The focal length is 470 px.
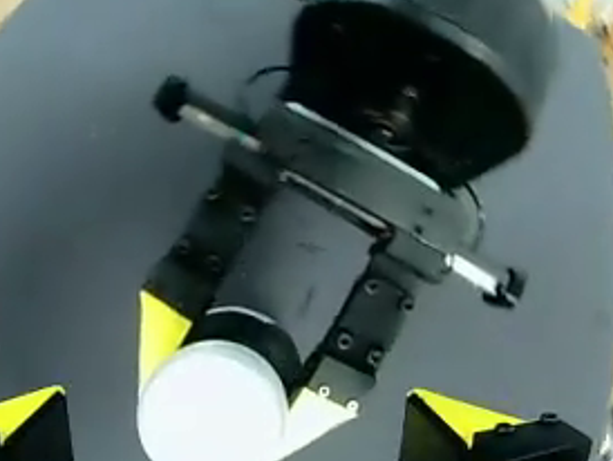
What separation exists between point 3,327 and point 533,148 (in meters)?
0.492

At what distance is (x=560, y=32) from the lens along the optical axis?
535mm

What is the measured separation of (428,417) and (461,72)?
74mm

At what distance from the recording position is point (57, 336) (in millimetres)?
285

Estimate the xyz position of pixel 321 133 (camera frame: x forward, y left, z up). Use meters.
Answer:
(0.150, -0.005, 0.031)

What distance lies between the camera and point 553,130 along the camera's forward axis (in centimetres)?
44.8

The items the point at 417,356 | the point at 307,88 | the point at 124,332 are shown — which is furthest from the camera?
the point at 417,356

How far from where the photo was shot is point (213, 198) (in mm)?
154

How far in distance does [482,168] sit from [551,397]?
30.0cm

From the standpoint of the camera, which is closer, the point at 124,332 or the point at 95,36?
the point at 124,332

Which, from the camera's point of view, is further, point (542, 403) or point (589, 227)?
point (589, 227)

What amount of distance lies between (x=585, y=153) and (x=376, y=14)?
1.519ft

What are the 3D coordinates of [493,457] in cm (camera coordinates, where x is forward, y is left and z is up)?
(7.0, -3.3, -3.8)

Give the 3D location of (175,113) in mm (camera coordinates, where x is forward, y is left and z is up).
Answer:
(164, 47, 43)

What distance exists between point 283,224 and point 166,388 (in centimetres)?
24.2

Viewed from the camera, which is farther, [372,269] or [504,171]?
[504,171]

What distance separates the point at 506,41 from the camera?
8.6cm

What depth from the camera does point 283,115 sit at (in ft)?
0.491

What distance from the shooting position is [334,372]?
0.145 metres

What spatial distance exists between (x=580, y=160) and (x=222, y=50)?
0.382 m

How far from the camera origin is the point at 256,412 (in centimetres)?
11.3

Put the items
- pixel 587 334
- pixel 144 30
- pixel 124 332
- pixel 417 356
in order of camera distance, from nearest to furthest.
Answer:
pixel 124 332
pixel 417 356
pixel 587 334
pixel 144 30

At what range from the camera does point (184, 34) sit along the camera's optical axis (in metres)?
0.408
